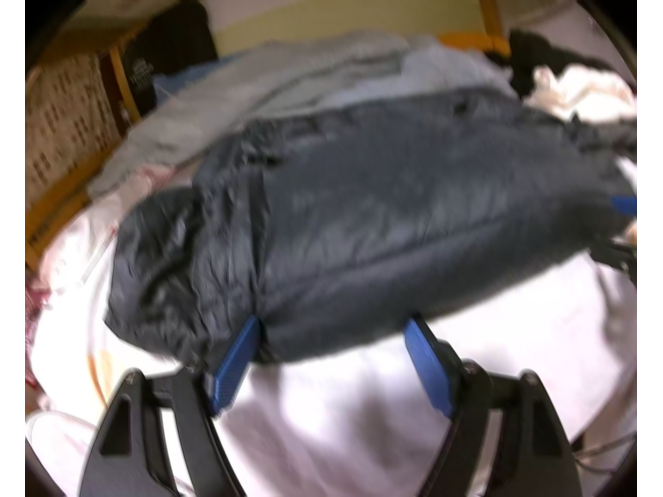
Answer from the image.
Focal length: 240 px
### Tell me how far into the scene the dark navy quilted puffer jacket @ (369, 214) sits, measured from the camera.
Roughly 11.1 cm.

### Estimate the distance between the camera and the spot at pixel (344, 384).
I'd estimate 10.1 cm.

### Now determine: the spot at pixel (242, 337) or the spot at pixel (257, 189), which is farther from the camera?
Looks like the spot at pixel (257, 189).

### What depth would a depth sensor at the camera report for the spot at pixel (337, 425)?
It's 8.7 cm away.

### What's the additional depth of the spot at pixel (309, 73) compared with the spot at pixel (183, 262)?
About 41.5 cm.

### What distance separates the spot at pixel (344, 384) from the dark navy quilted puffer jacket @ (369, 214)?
I'd say 8.3 cm.

